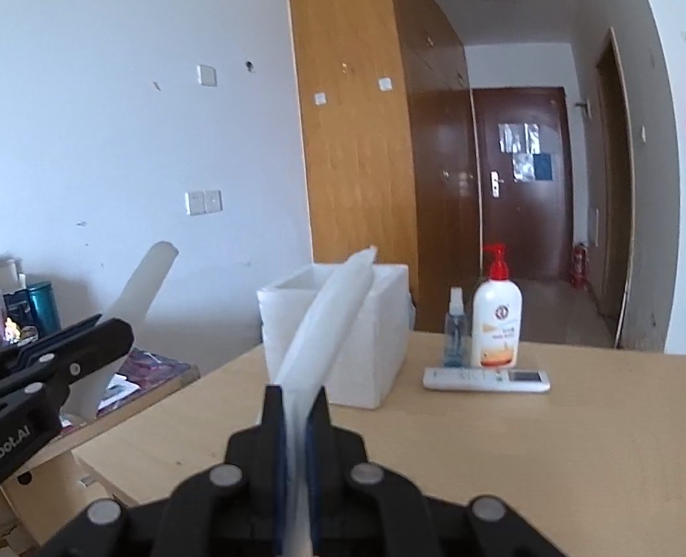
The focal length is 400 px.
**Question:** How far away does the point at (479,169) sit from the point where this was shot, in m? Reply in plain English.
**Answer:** Somewhere near 3.97 m.

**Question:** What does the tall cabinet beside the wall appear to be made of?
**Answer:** The tall cabinet appears to be made of wood.

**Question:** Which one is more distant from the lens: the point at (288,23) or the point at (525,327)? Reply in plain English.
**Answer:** The point at (525,327) is the farther one.

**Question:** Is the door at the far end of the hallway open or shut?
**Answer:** The door at the far end of the hallway is shut.

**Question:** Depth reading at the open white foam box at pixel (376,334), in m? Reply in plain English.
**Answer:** 0.48 m or so.

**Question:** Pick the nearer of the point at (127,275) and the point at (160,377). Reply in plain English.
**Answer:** The point at (160,377).

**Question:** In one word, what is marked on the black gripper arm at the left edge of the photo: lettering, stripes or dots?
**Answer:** Lettering

